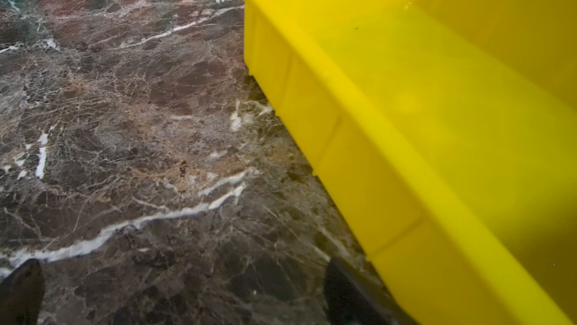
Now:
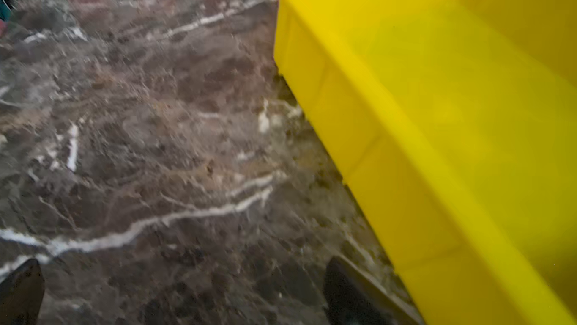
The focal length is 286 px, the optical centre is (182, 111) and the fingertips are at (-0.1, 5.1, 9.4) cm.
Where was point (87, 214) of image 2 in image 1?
[54, 222]
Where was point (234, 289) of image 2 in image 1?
[208, 290]
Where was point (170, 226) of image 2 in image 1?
[141, 229]
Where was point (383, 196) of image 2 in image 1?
[349, 180]
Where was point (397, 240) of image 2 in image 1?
[368, 227]
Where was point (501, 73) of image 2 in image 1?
[455, 66]
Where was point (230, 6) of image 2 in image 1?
[202, 14]
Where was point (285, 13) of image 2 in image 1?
[251, 11]
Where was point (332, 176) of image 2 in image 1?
[304, 169]
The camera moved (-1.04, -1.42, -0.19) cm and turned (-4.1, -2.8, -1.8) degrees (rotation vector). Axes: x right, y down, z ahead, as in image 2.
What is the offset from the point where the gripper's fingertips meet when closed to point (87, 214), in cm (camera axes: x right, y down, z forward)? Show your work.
In image 1: (54, 222)
Lens distortion: small
With the camera's turn undone = (54, 222) rotated by (4.1, 2.8, 1.8) degrees = (70, 193)
Disparity in y = 193 − 214 = -21 px
Pixels from centre = 193 − 111 = 82 px
Depth = (focal length × move down − pixels from centre × move ahead) ÷ disparity = (286 × (-1.42) − 82 × (-0.19)) ÷ (-21) = (-406.12 − (-15.58)) ÷ (-21) = -390.54 ÷ (-21) = 18.6 cm
Right of the camera ≈ -6.2 cm
Down from the camera ≈ 6.3 cm
From the fingertips = (right, down, depth) − fingertips = (-6.2, 6.3, 18.6) − (-0.1, 5.1, 9.4) = (-6.1, 1.2, 9.2) cm
Is that point where the fingertips would close? no
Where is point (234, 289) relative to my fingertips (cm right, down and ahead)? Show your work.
In image 1: (208, 290)
Lens distortion: small
With the camera's turn undone = (208, 290) rotated by (4.1, 2.8, 1.8) degrees = (216, 264)
Disparity in y = 264 − 289 = -25 px
Pixels from centre = 264 − 111 = 153 px
Depth = (focal length × move down − pixels from centre × move ahead) ÷ disparity = (286 × (-1.42) − 153 × (-0.19)) ÷ (-25) = (-406.12 − (-29.07)) ÷ (-25) = -377.05 ÷ (-25) = 15.1 cm
Right of the camera ≈ 2.8 cm
Down from the camera ≈ 8.8 cm
From the fingertips = (right, down, depth) − fingertips = (2.8, 8.8, 15.1) − (-0.1, 5.1, 9.4) = (2.9, 3.7, 5.7) cm
Is that point where the fingertips would close? no
